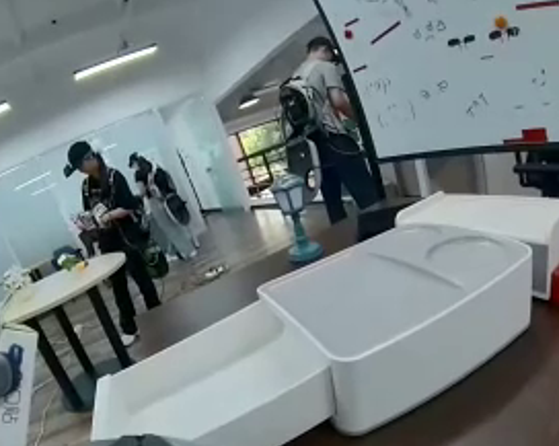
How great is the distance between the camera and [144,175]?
153.78 inches

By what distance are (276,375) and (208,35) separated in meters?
5.466

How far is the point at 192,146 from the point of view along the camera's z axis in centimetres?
521.3

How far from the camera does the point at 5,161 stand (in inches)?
135.15

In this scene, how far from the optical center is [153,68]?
4770 millimetres

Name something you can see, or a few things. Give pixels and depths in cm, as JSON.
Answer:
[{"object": "container", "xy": [229, 373], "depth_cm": 35.5}]

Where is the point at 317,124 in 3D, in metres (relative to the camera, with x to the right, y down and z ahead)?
(0.277, -0.666, 2.267)

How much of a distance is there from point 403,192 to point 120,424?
347.3 centimetres

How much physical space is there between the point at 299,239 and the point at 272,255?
0.334ft

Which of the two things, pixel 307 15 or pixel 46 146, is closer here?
pixel 307 15

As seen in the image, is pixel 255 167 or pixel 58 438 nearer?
pixel 58 438

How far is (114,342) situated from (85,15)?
169.48 inches

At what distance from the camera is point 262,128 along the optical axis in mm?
5405

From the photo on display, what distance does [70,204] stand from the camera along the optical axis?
3.842m

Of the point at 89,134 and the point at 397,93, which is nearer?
the point at 397,93

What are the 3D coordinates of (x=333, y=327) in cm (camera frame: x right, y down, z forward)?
(5.2, 9.0, 28.2)

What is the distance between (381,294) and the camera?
0.318 meters

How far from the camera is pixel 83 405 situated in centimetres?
150.1
